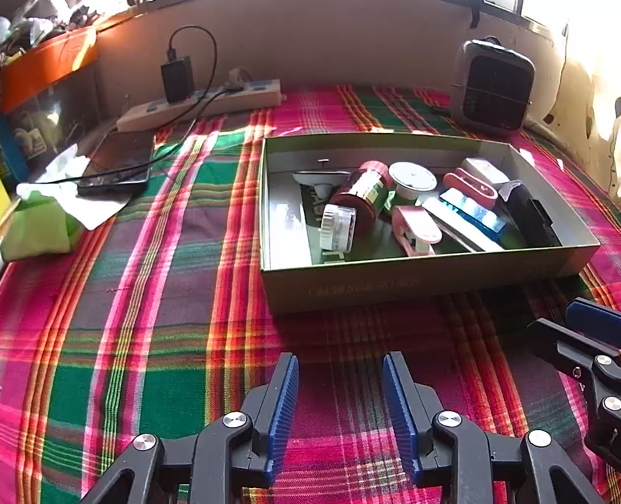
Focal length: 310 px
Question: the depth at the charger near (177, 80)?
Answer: Maybe 37.1 cm.

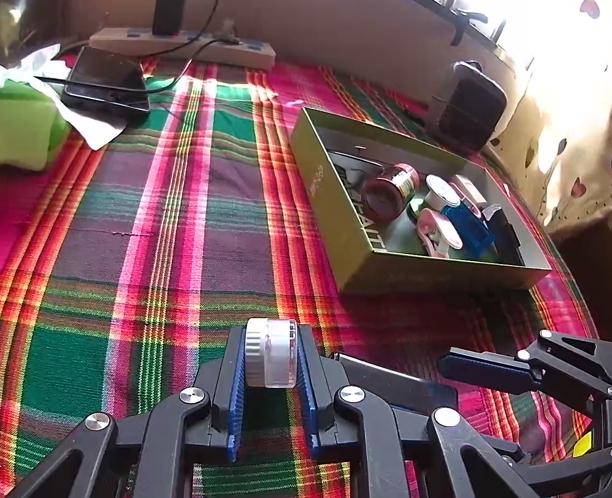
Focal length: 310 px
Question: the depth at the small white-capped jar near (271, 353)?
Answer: Maybe 10.6 cm.

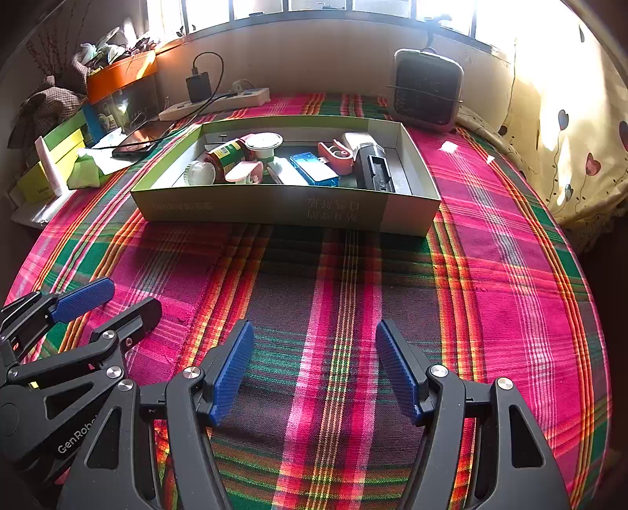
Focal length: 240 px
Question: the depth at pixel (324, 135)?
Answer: Maybe 24.7 cm.

